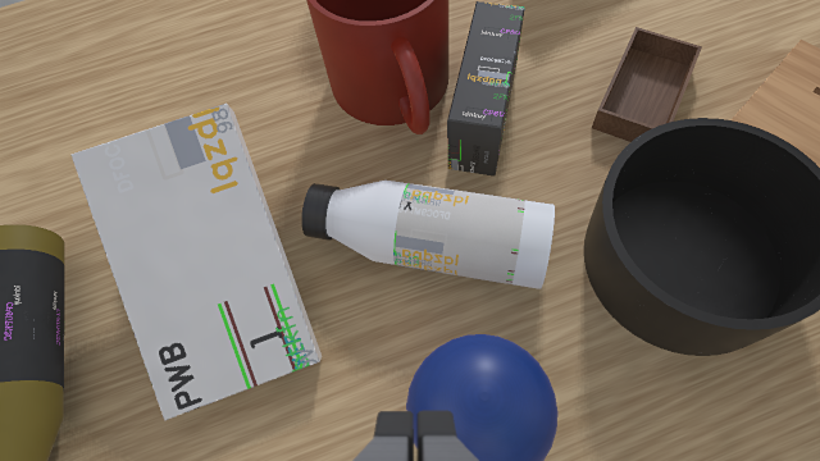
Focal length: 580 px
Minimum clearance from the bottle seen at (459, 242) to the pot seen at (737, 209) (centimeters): 2.1
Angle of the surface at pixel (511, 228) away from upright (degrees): 81
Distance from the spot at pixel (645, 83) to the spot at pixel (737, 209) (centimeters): 9.9
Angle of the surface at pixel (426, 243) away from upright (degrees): 43
